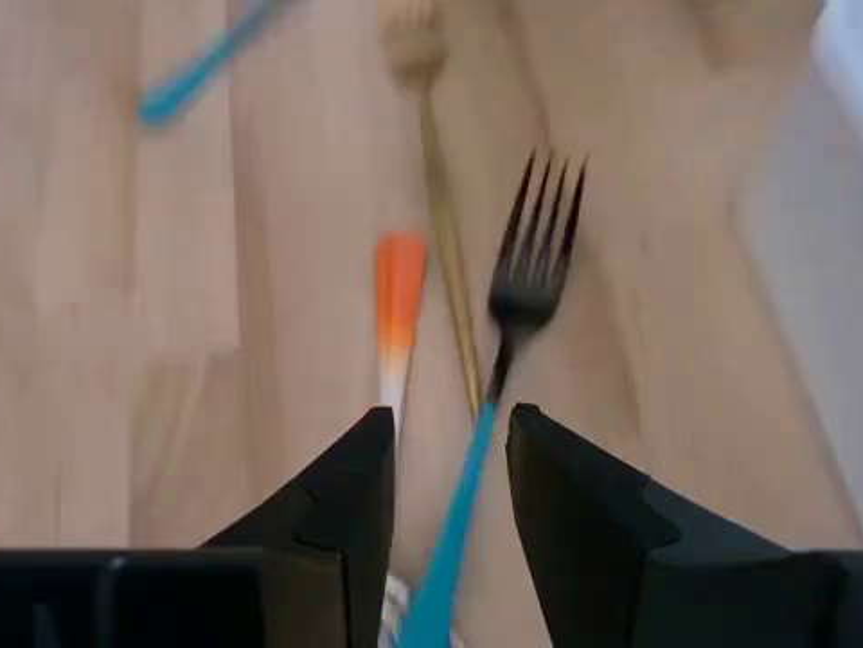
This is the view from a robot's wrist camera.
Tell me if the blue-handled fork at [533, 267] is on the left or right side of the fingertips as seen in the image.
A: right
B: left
A
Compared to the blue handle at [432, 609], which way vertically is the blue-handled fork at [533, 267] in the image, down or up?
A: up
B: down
A
